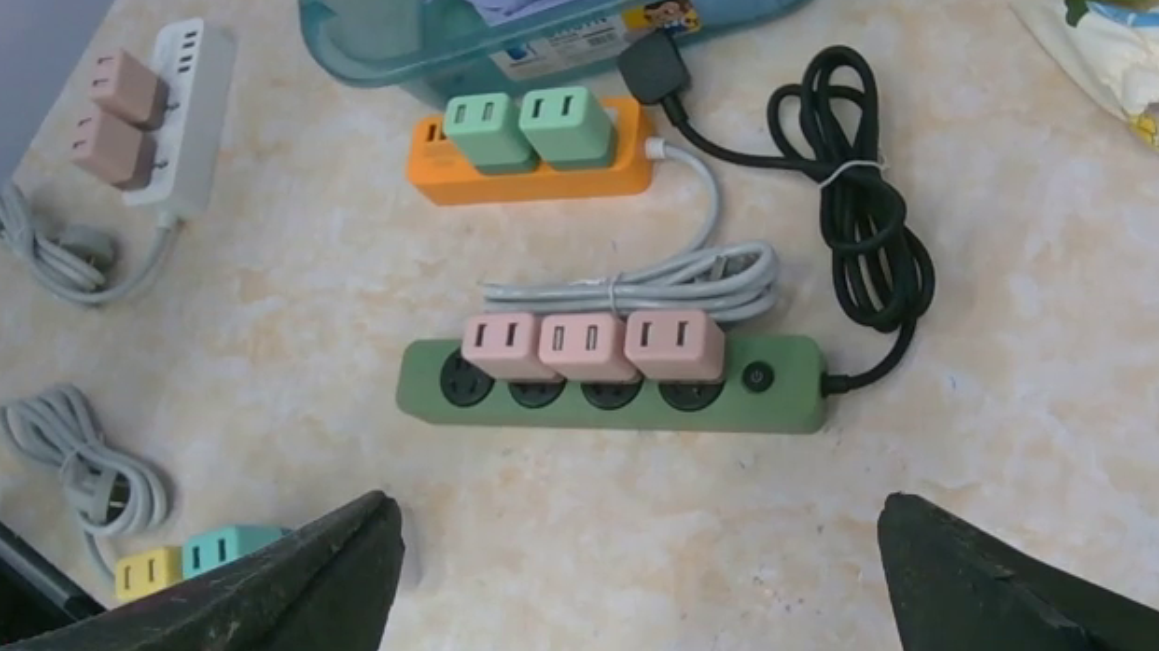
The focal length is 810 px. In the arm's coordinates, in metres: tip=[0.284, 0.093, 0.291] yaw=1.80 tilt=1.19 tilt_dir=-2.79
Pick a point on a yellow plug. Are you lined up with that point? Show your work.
Yellow plug: at (146, 571)
Where the gripper would land if lowered straight down: (822, 592)
Error right in the picture: about -0.364 m
Error up in the picture: about 0.013 m
Picture right, in the arm's axes = (cos(yaw), sin(yaw)) = (cos(1.80), sin(1.80)) = (-0.227, 0.974)
Picture up, in the arm's axes = (-sin(yaw), cos(yaw)) = (-0.974, -0.227)
Move = error right * picture right + error up * picture up = -0.364 * (-0.227, 0.974) + 0.013 * (-0.974, -0.227) = (0.070, -0.357) m
Goal = tip + move = (0.284, 0.093) + (0.070, -0.357) = (0.354, -0.264) m
Distance to move = sqrt(0.070^2 + (-0.357)^2) = 0.364 m
Lined up (within 0.02 m)? 0.364 >= 0.02, so no
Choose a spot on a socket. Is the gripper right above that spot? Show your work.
Socket: at (768, 400)
Where the gripper would land if lowered straight down: (822, 592)
Error right in the picture: about -0.018 m
Error up in the picture: about 0.094 m
Picture right, in the arm's axes = (cos(yaw), sin(yaw)) = (cos(1.80), sin(1.80)) = (-0.227, 0.974)
Picture up, in the arm's axes = (-sin(yaw), cos(yaw)) = (-0.974, -0.227)
Move = error right * picture right + error up * picture up = -0.018 * (-0.227, 0.974) + 0.094 * (-0.974, -0.227) = (-0.087, -0.039) m
Goal = tip + move = (0.284, 0.093) + (-0.087, -0.039) = (0.197, 0.054) m
Distance to move = sqrt((-0.087)^2 + (-0.039)^2) = 0.095 m
Lined up (within 0.02 m)? 0.095 >= 0.02, so no
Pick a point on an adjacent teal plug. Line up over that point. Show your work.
Adjacent teal plug: at (564, 120)
Where the gripper would land if lowered straight down: (822, 592)
Error right in the picture: about -0.112 m
Error up in the picture: about 0.242 m
Picture right, in the arm's axes = (cos(yaw), sin(yaw)) = (cos(1.80), sin(1.80)) = (-0.227, 0.974)
Picture up, in the arm's axes = (-sin(yaw), cos(yaw)) = (-0.974, -0.227)
Move = error right * picture right + error up * picture up = -0.112 * (-0.227, 0.974) + 0.242 * (-0.974, -0.227) = (-0.210, -0.164) m
Goal = tip + move = (0.284, 0.093) + (-0.210, -0.164) = (0.074, -0.071) m
Distance to move = sqrt((-0.210)^2 + (-0.164)^2) = 0.266 m
Lined up before moving (within 0.02 m)? 0.266 >= 0.02, so no
